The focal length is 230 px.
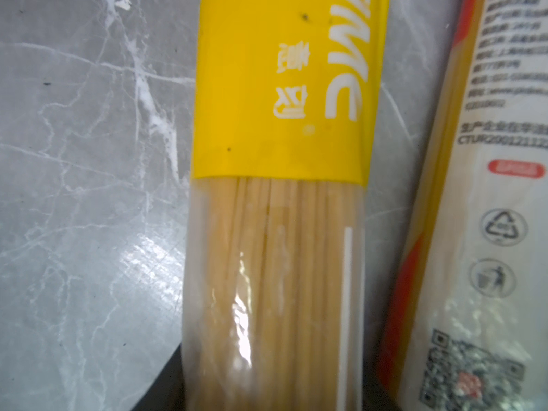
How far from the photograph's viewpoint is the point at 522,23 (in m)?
0.079

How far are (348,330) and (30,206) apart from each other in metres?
0.148

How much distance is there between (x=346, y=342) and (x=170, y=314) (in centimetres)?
7.8

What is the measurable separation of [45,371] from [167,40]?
0.156 meters

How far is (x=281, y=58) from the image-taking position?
0.246 ft

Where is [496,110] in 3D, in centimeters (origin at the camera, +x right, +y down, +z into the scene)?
(7.6, -3.0, 7.9)

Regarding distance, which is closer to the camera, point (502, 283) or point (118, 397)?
point (502, 283)

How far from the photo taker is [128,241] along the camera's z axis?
0.107 m

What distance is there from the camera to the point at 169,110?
0.109m

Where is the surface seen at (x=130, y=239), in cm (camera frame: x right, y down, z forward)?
(-6.7, 1.5, 10.7)

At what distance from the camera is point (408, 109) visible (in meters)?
0.107

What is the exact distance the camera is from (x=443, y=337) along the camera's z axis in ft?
0.255

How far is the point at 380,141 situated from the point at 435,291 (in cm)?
6.2

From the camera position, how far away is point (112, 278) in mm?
106

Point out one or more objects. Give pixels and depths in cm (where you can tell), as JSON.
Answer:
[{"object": "bench", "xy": [148, 256], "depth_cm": 10.7}, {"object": "red bag", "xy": [519, 177], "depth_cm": 7.4}, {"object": "yellow bag", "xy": [244, 320]}]

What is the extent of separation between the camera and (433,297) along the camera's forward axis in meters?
0.081

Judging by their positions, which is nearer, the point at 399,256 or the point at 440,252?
the point at 440,252
